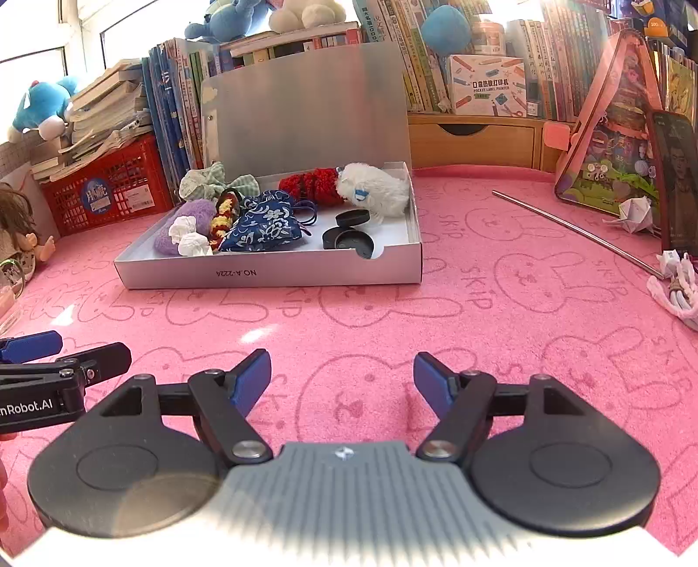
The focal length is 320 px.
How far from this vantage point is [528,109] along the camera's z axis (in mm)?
382

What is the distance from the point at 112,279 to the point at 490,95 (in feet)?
1.848

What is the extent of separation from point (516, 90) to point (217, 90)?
0.455 m

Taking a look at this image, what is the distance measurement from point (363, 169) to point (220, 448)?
31.5cm

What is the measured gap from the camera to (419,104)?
0.461 m

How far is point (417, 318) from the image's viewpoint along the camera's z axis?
211mm

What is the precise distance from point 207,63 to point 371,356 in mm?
505

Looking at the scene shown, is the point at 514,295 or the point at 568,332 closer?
the point at 568,332

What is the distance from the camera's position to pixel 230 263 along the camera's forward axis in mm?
246

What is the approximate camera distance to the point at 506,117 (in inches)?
15.53

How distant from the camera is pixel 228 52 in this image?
0.399 m

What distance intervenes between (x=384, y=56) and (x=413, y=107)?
0.114 m

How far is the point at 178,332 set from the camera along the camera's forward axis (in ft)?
0.735

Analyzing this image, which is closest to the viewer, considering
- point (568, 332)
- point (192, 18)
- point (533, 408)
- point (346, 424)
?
point (533, 408)

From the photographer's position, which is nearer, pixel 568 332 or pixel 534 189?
pixel 568 332

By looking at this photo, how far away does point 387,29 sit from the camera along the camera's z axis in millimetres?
399

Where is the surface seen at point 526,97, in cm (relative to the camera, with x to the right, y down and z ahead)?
(27.1, -26.8, 37.5)

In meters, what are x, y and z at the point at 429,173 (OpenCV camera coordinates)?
(0.123, -0.152, 0.446)

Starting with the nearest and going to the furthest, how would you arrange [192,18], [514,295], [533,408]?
[533,408] → [514,295] → [192,18]

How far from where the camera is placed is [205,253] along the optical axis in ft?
0.978

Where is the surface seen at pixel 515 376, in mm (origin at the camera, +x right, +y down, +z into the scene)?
(96, 56, 159)

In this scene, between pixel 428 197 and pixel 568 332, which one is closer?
pixel 568 332

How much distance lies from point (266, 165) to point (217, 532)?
0.469 meters
